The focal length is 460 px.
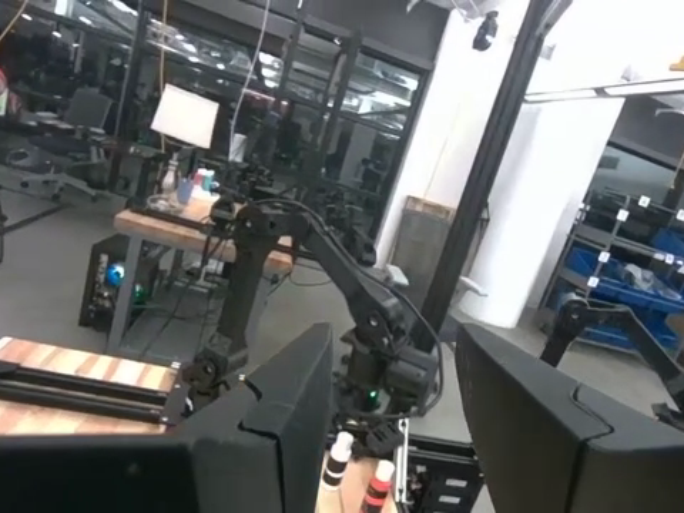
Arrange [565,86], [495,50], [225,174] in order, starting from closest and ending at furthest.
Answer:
[225,174] → [565,86] → [495,50]

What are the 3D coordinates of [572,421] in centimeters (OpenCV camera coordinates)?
(3.2, 2.3, 6.2)

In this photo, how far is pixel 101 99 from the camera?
3984 millimetres

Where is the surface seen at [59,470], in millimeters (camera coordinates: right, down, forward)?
(-21, 16, 35)

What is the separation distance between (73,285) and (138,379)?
8.177ft

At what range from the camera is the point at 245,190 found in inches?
108.40

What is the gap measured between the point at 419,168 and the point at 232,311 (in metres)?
4.083

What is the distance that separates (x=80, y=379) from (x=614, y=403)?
37.49 inches

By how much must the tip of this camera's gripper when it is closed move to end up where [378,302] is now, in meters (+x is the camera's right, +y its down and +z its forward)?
(0.039, 0.048, 0.567)

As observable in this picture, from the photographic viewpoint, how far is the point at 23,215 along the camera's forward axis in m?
3.904

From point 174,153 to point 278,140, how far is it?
4.957 ft

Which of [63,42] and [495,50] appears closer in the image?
[63,42]

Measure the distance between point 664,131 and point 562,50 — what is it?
6.588 ft

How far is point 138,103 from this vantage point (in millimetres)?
3987

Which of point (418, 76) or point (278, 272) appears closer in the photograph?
point (278, 272)

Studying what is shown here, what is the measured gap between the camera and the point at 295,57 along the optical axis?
157.15 inches

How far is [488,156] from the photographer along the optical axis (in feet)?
2.473

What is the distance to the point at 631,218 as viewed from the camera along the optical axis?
4.535 m

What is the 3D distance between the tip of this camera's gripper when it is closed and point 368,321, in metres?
0.580

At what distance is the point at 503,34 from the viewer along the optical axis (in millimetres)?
4386

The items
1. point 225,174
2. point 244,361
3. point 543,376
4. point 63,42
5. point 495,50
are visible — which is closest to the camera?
point 543,376

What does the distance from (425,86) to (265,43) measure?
1.663 metres

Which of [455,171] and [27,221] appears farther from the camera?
[455,171]

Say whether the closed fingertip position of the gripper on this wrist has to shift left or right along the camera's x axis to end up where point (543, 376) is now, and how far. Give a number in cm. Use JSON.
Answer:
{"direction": "right", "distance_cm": 1.9}

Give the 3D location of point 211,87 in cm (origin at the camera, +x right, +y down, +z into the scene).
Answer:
(-112.8, -146.6, 406.5)

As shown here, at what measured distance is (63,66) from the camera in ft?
12.957

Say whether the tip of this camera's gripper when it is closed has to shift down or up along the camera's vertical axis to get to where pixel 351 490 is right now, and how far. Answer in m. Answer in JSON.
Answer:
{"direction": "down", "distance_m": 0.383}
